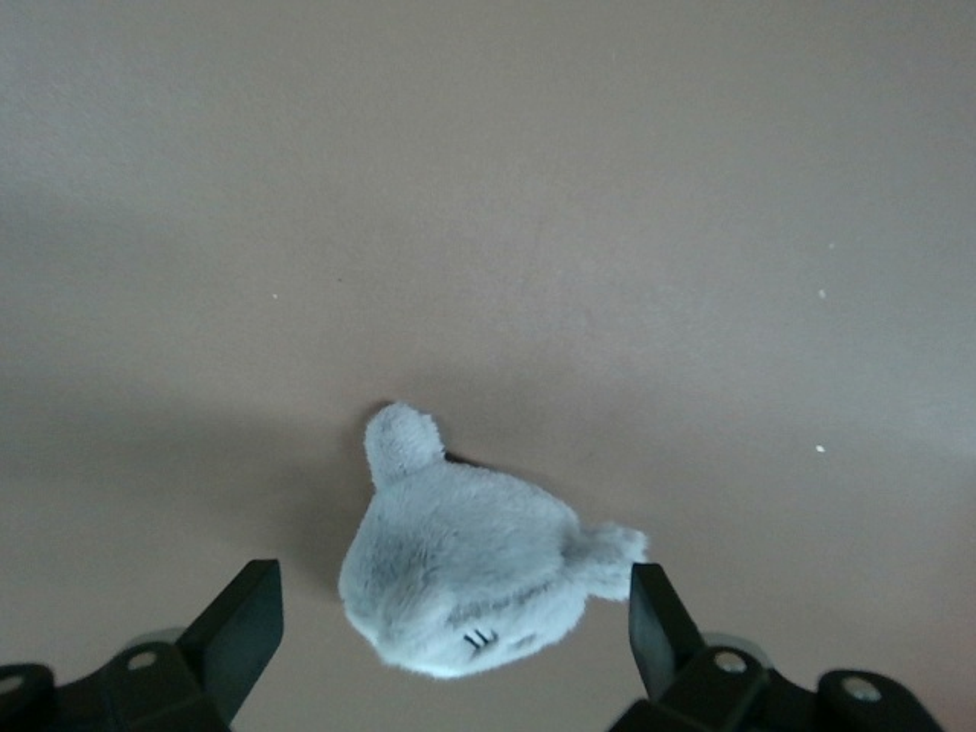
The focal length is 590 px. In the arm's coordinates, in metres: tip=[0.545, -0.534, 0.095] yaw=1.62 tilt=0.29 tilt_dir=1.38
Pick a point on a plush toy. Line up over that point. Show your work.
Plush toy: at (473, 571)
Where the gripper would land: (426, 527)
Gap right in the image ≈ 0.014 m
Gap up in the image ≈ -0.014 m
Image right, in the arm's axes = (cos(yaw), sin(yaw)) = (cos(1.62), sin(1.62)) = (-0.049, 0.999)
Image up, in the arm's axes = (-sin(yaw), cos(yaw)) = (-0.999, -0.049)
Move = gap right * image right + gap up * image up = 0.014 * (-0.049, 0.999) + (-0.014) * (-0.999, -0.049) = (0.013, 0.015) m
New position = tip + move = (0.545, -0.534) + (0.013, 0.015) = (0.558, -0.519) m
Length of the move = sqrt(0.013^2 + 0.015^2) = 0.01985 m
Lined up before the move (within 0.02 m)? 0.01985 < 0.02, so yes
